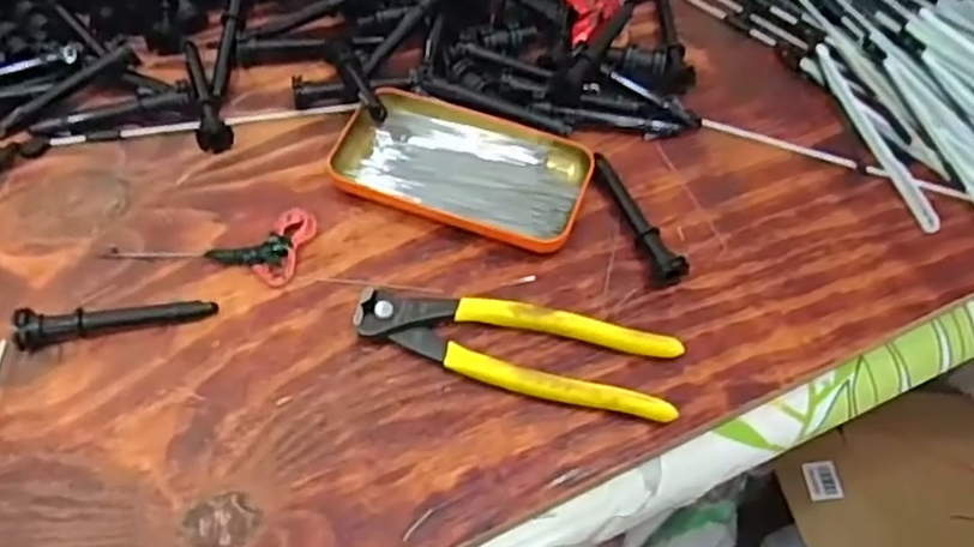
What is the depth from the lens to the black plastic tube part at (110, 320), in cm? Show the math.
Opposite edges: (11, 321), (215, 314)
Real span parallel to the image plane ≈ 10.2 cm
Span in the image = √((215 − 11)² + (321 − 314)²) = 204 px
Focal length ≈ 800 px
Depth = focal length × real span ÷ span in the image = 800 × 10.2 ÷ 204 = 40.0 cm
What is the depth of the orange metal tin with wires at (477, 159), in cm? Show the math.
Opposite edges: (342, 131), (581, 206)
Real span parallel to the image plane ≈ 14.7 cm
Span in the image = √((581 − 342)² + (206 − 131)²) = 250 px
Depth = focal length × real span ÷ span in the image = 800 × 14.7 ÷ 250 = 47.0 cm
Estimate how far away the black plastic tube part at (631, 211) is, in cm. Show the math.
Opposite edges: (597, 152), (670, 284)
Real span parallel to the image plane ≈ 8.6 cm
Span in the image = √((670 − 597)² + (284 − 152)²) = 151 px
Depth = focal length × real span ÷ span in the image = 800 × 8.6 ÷ 151 = 45.6 cm
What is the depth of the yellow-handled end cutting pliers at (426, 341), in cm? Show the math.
Opposite edges: (363, 294), (677, 356)
Real span parallel to the image plane ≈ 16.3 cm
Span in the image = √((677 − 363)² + (356 − 294)²) = 320 px
Depth = focal length × real span ÷ span in the image = 800 × 16.3 ÷ 320 = 40.8 cm
